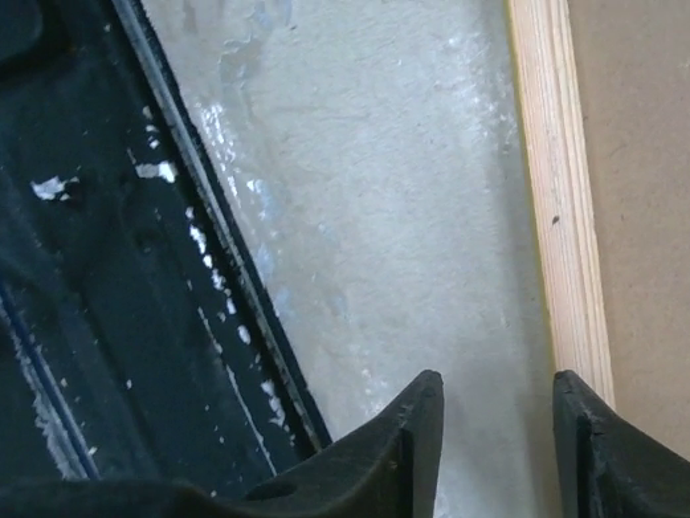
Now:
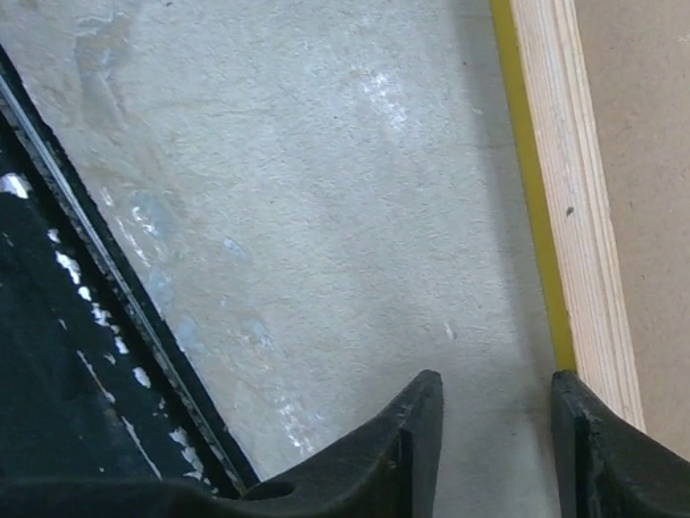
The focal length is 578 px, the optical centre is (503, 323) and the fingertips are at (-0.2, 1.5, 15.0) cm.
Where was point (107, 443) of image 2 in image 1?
[213, 386]
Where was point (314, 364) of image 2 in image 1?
[383, 338]
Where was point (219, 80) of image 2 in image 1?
[326, 90]
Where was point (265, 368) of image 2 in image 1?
[342, 337]
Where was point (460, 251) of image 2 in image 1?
[517, 247]
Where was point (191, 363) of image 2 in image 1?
[283, 327]
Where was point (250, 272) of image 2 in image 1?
[338, 253]
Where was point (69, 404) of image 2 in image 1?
[188, 350]
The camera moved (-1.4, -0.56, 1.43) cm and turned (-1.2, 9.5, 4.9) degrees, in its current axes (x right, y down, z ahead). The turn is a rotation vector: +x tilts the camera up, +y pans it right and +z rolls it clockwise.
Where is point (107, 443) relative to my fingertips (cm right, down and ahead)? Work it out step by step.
Match in image 1: (213, 386)
Lens distortion: small
Corrected for the turn = (213, 386) rotated by (1.2, -9.5, -4.9) degrees = (89, 411)
Parallax in y = 411 - 443 = -32 px
Pixels from centre = 411 - 323 = 88 px
Depth = (focal length * move down - pixels from centre * move ahead) / parallax = (578 * (-0.56) - 88 * 1.43) / (-32) = (-323.68 - 125.84) / (-32) = -449.52 / (-32) = 14.0 cm
Right of the camera ≈ -9.7 cm
Down from the camera ≈ 3.0 cm
From the fingertips = (right, down, depth) - fingertips = (-9.7, 3.0, 14.0) - (-0.2, 1.5, 15.0) = (-9.5, 1.5, -1.0) cm
Between the fingers? no
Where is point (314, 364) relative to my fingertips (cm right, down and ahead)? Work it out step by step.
Match in image 1: (383, 338)
Lens distortion: small
Corrected for the turn = (383, 338) rotated by (1.2, -9.5, -4.9) degrees = (280, 341)
Parallax in x = 280 - 314 = -34 px
Pixels from centre = 280 - 503 = -223 px
Depth = (focal length * move right - pixels from centre * move ahead) / parallax = (578 * (-1.4) - (-223) * 1.43) / (-34) = (-809.2 - (-318.89)) / (-34) = -490.31 / (-34) = 14.4 cm
Right of the camera = (x - centre x) * depth / focal length = (314 - 503) * 14.4 / 578 = -4.7 cm
Down from the camera = (y - centre y) * depth / focal length = (364 - 323) * 14.4 / 578 = 1.0 cm
From the fingertips = (right, down, depth) - fingertips = (-4.7, 1.0, 14.4) - (-0.2, 1.5, 15.0) = (-4.5, -0.5, -0.6) cm
Between the fingers? maybe
